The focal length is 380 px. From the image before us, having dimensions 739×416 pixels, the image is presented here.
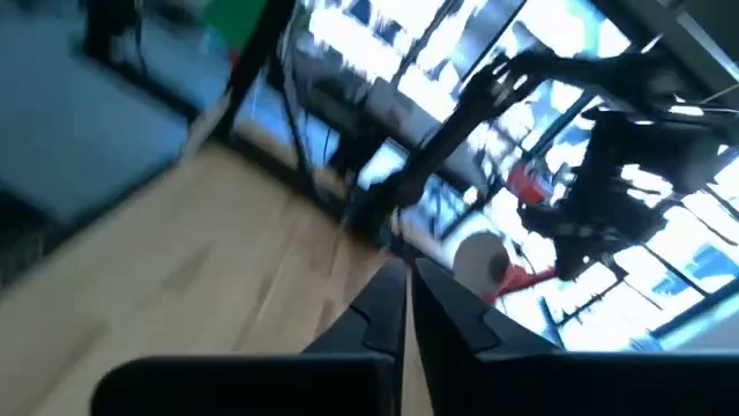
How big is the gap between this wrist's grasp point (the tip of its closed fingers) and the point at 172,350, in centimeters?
40.1

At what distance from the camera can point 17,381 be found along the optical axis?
31.4cm

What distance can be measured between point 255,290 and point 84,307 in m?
0.198

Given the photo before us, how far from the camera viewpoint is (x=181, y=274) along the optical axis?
0.479 metres

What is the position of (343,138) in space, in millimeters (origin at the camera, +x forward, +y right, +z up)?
(1104, -99, 206)

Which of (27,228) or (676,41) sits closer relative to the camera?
(27,228)

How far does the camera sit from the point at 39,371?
32.6 centimetres

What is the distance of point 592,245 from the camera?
451 mm

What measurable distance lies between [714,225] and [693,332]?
3.987ft

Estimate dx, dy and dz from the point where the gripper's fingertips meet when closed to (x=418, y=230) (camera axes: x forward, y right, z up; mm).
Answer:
(851, 96, -39)

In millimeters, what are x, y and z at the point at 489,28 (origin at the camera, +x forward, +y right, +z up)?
(3333, 1003, 1611)

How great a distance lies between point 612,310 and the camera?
406.1 centimetres

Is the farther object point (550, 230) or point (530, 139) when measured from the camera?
point (530, 139)

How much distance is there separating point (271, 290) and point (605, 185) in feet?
1.505

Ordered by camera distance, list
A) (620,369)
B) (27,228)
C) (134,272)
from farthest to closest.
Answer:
(134,272), (27,228), (620,369)

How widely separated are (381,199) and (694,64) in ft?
11.532

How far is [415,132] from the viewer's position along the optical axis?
43.46 inches

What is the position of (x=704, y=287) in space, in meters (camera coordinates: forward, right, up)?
(4.054, 3.590, -0.866)

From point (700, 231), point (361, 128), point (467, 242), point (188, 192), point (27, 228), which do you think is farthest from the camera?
point (700, 231)

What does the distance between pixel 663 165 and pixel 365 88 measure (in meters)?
1.055

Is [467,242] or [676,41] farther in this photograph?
[676,41]

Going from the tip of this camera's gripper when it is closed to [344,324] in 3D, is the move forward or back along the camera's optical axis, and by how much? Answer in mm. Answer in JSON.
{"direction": "back", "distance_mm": 42}

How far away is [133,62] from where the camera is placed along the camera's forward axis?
0.725 meters

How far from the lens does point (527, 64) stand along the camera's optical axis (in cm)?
56.9

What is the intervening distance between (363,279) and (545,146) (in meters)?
3.305

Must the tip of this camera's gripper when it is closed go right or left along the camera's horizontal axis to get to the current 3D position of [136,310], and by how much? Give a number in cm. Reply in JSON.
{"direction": "left", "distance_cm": 27.8}

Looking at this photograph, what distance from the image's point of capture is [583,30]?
331.3cm
